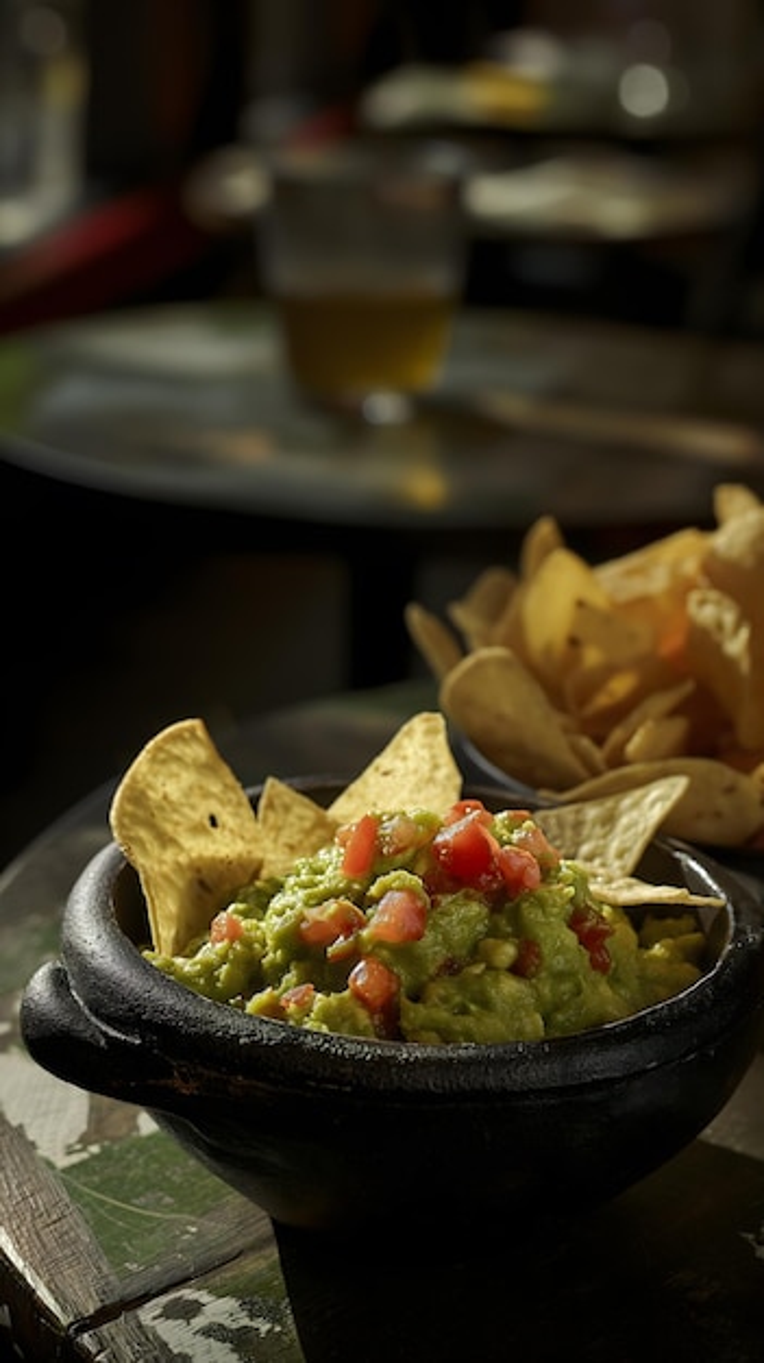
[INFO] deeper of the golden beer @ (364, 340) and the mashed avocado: golden beer
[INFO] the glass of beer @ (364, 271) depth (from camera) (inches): 55
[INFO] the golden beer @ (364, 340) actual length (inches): 3
